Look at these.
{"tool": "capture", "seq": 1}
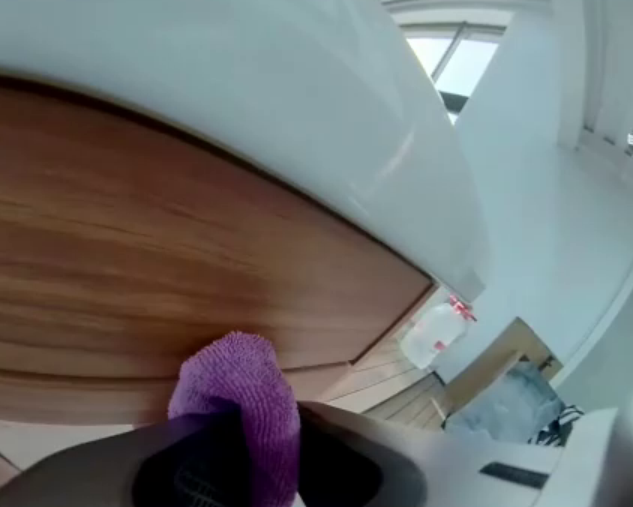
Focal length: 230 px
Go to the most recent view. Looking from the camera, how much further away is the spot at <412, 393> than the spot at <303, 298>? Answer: 129.9 cm
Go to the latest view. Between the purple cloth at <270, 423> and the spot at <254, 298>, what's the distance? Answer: 4.6 cm
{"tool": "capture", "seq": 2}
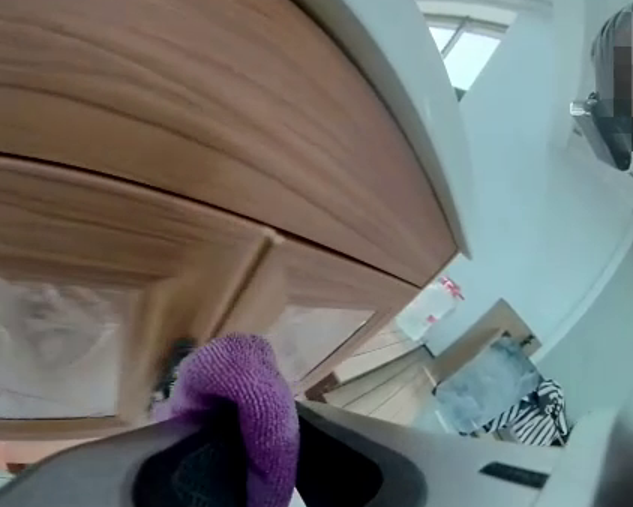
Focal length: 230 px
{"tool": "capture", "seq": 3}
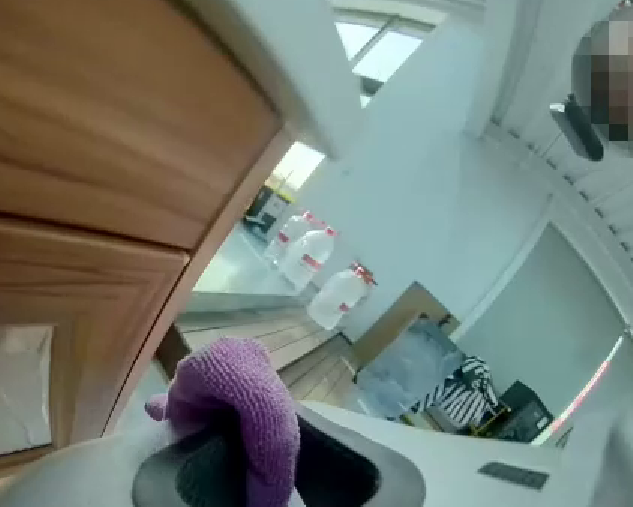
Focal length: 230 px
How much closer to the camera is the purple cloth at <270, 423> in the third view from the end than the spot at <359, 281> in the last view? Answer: 172.4 cm
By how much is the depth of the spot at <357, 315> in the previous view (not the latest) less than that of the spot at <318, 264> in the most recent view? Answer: 164.6 cm
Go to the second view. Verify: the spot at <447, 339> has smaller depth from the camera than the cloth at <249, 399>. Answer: no
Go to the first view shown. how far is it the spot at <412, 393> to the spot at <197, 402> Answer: 176.4 cm
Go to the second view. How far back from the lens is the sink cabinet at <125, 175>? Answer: 5.1 cm
